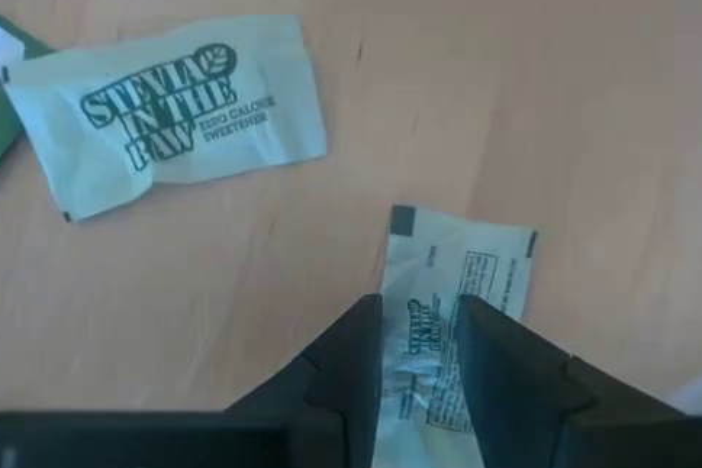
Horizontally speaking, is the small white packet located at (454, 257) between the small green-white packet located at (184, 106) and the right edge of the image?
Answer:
yes
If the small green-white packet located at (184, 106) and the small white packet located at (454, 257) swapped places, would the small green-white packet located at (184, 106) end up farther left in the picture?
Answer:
no
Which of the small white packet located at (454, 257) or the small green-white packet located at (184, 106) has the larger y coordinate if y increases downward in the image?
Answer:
the small white packet
